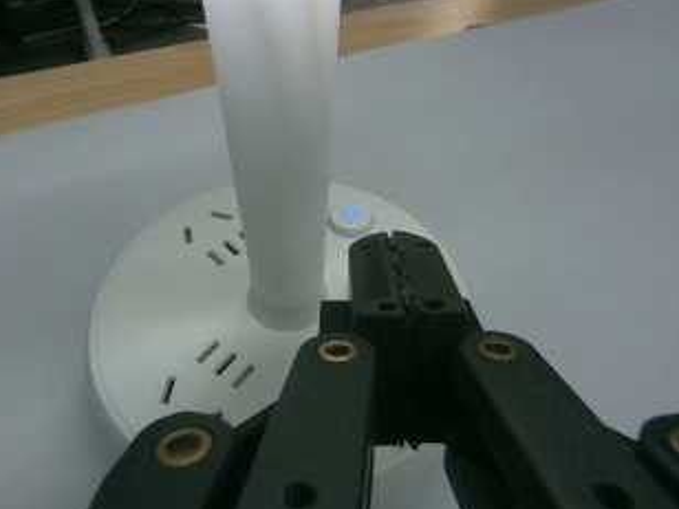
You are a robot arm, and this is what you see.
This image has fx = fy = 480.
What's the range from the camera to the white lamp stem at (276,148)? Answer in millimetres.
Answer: Depth: 91 mm.
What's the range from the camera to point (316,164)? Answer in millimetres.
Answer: Somewhere near 98 mm.
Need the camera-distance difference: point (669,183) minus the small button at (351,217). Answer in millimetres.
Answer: About 75 mm.
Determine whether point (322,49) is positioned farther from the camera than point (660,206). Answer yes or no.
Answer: no
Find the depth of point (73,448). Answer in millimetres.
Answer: It's about 141 mm away.
